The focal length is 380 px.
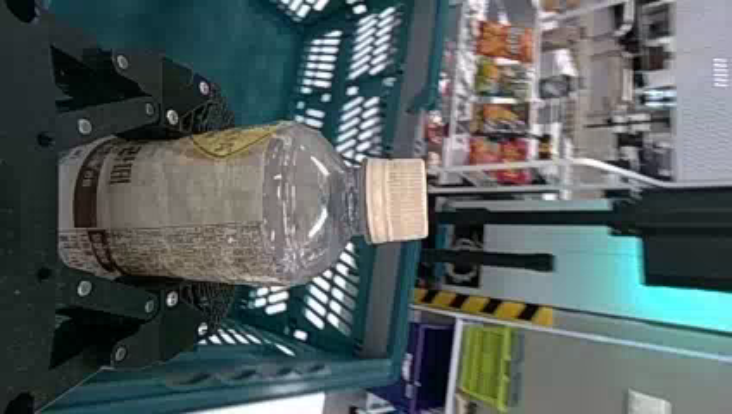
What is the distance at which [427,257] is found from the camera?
181.5cm

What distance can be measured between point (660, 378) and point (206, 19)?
199.3cm

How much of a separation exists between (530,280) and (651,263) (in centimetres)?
88.8

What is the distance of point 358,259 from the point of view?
38.3cm

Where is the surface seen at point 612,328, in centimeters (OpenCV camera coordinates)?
(109.1, 56.0, 168.6)

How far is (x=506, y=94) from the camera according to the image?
1459 millimetres

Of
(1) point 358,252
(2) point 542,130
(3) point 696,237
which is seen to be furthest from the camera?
(2) point 542,130

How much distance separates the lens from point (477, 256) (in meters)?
1.614

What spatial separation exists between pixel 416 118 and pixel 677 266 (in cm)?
110.5

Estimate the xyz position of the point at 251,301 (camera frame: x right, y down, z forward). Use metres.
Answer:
(-0.151, 0.120, 0.468)

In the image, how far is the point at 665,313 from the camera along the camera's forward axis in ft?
5.232

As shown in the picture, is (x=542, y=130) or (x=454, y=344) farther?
(x=454, y=344)

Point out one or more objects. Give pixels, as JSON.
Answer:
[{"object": "cap", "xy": [396, 200]}]

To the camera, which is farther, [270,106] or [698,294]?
[698,294]

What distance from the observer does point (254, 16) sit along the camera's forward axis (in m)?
0.500

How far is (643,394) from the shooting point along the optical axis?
1547 millimetres

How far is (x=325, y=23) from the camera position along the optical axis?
0.528 metres

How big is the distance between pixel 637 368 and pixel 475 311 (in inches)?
29.05
